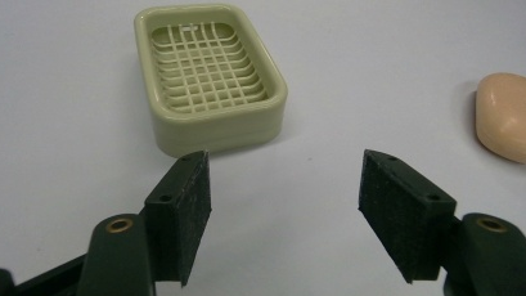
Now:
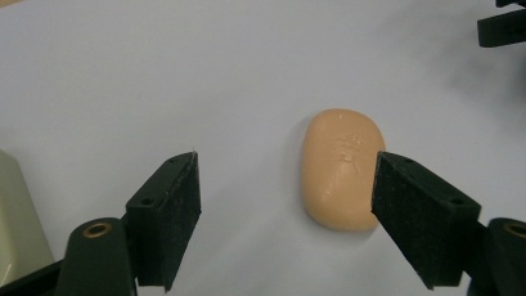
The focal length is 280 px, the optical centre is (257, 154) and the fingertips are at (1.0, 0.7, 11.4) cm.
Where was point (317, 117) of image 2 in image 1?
[485, 80]
